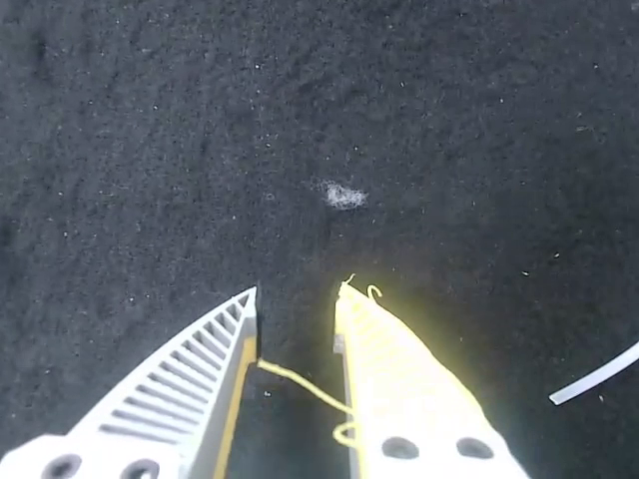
point x=369, y=391–point x=145, y=398 distance (centimeters): 4
point x=505, y=216 farther than point x=369, y=391 by (centimeters): 6
point x=103, y=58 depth from viewpoint (centimeters): 18
point x=302, y=75 depth value (centimeters): 17
point x=334, y=105 camera distance (centimeters): 17
foreground pick, point x=145, y=398 vs point x=627, y=253: point x=145, y=398
spatial distance point x=505, y=216 to point x=334, y=105 (centimeters): 7
